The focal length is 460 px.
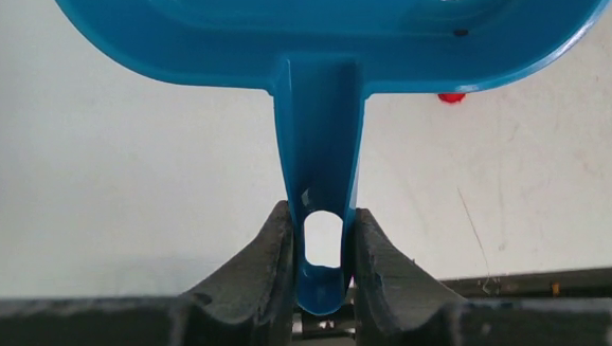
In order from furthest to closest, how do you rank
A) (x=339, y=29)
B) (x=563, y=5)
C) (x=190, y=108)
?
(x=190, y=108), (x=339, y=29), (x=563, y=5)

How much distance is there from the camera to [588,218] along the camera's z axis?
36.6 cm

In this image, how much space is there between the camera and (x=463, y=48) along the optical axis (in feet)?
0.333

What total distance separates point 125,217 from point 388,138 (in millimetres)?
212

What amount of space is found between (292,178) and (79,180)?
0.294 metres

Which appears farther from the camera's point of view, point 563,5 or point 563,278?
point 563,278

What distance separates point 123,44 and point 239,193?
262 mm

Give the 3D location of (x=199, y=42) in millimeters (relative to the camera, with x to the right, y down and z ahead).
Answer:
(-25, -31, 108)

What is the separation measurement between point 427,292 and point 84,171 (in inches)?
13.19

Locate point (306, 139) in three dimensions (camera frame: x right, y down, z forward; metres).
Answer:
(0.000, -0.008, 0.108)

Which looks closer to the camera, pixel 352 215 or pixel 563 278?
pixel 352 215

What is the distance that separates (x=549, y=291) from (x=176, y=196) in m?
0.315

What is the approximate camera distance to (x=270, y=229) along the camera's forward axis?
4.63 inches

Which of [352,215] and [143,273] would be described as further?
[143,273]

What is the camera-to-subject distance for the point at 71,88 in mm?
351

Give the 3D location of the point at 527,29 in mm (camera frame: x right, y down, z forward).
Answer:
(48, -31, 95)

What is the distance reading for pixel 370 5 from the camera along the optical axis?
0.358ft

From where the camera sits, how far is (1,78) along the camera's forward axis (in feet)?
1.148

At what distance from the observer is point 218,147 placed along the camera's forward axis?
355 millimetres

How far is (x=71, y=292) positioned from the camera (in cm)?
35.8

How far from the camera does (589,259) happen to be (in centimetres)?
36.8

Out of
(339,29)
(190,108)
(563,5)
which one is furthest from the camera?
(190,108)

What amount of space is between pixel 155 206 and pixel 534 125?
1.015 ft
